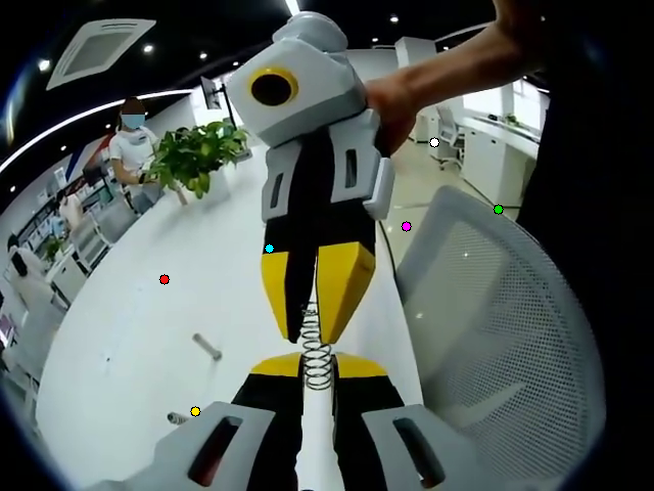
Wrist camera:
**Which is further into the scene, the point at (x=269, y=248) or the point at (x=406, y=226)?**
The point at (x=406, y=226) lies farther out.

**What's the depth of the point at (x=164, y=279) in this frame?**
0.427 m or so.

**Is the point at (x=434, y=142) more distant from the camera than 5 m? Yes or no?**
No

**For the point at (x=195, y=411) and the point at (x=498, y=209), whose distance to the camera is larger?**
The point at (x=498, y=209) lies farther out.

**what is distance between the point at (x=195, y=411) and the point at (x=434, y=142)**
Best guess: 3.683 m.

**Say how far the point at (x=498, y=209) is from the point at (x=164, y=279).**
Straight line: 2.630 m.

